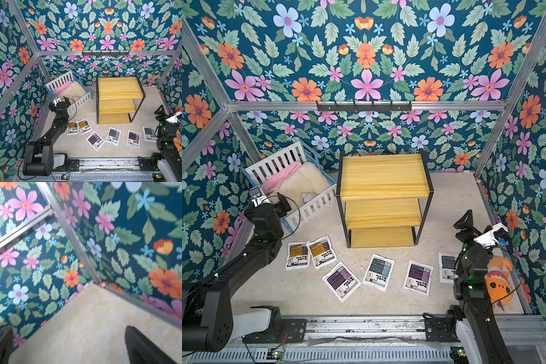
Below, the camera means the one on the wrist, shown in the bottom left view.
measured distance the surface at (136, 184) to the table at pixel (102, 327) (cm) = 35.0
farther item, the surface at (136, 184) vs the surface at (24, 208) = surface at (24, 208)
lens-to-surface at (86, 363) distance (cm) = 32.8
the surface at (163, 300) camera depth (cm) = 36.2
the table at pixel (102, 327) depth value (cm) = 39.3
